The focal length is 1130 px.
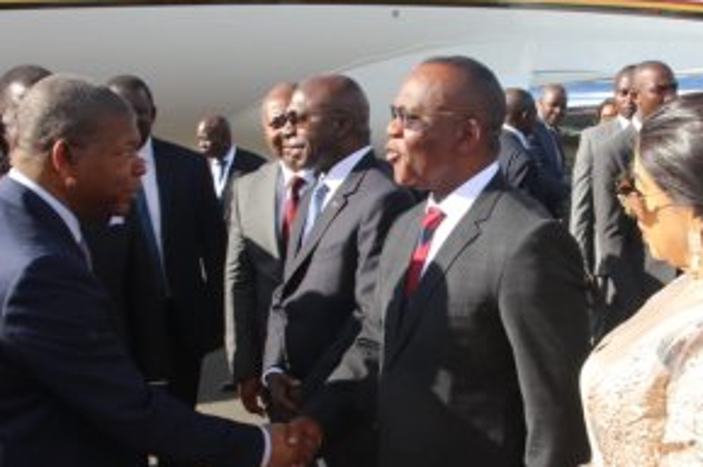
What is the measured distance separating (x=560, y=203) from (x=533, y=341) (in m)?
5.20

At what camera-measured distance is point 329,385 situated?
3051 mm

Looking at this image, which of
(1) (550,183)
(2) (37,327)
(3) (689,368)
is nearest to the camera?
(3) (689,368)

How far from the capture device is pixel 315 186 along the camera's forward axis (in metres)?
4.09

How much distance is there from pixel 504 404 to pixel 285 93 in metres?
3.12

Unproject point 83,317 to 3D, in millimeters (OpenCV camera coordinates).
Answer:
(-530, 171, 2357)

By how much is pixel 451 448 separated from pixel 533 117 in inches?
220

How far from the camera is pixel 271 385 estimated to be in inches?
144

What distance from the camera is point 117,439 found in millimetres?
2404

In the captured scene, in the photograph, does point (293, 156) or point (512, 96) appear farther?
point (512, 96)

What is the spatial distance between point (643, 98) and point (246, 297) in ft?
8.45

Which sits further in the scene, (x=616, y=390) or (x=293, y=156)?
(x=293, y=156)

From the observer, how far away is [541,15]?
1159 cm

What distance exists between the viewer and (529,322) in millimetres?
2370

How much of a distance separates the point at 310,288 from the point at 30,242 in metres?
1.42

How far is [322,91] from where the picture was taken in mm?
4033

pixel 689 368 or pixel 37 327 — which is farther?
pixel 37 327

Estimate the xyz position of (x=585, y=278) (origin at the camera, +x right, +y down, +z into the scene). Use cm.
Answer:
(52, 10, 249)

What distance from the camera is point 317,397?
3002 millimetres

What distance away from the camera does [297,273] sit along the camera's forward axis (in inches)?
151

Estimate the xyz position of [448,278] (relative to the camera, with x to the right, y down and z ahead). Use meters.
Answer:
(0.22, 0.10, 2.52)

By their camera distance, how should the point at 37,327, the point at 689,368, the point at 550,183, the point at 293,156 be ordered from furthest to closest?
1. the point at 550,183
2. the point at 293,156
3. the point at 37,327
4. the point at 689,368

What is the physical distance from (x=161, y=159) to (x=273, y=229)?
0.60 m
